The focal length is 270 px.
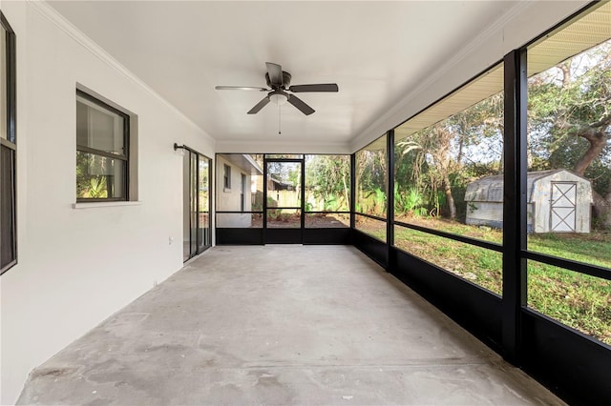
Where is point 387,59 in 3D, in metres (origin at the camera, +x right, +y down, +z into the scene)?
(0.84, -1.48, 2.77)

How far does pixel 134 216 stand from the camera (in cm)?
329

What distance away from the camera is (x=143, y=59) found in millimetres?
2777

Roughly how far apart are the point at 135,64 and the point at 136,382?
297cm

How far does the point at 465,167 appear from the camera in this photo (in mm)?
3465

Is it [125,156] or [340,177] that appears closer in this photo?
[125,156]

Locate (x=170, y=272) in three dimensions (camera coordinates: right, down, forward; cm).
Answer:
(-214, 110, 428)

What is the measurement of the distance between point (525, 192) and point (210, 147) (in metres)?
6.09

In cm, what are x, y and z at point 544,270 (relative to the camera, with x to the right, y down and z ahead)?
(185, 52, 209)

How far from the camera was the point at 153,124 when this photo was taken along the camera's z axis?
3723mm

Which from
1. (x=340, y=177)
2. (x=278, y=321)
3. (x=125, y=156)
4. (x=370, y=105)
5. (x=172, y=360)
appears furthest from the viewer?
(x=340, y=177)

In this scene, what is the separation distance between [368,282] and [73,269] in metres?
3.46

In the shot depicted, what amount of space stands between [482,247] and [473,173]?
1.15 metres

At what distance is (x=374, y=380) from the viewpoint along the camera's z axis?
1.88 m

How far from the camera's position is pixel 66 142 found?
226 cm

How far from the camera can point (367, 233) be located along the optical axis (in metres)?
6.10

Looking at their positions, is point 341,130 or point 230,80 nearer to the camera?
point 230,80

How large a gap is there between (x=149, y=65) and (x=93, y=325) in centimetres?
270

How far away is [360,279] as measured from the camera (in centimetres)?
417

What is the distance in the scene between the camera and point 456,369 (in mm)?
1998

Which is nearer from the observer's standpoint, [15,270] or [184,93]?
[15,270]

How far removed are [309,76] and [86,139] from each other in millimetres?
2411

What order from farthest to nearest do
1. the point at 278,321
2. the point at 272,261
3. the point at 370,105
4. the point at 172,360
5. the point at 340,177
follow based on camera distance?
1. the point at 340,177
2. the point at 272,261
3. the point at 370,105
4. the point at 278,321
5. the point at 172,360
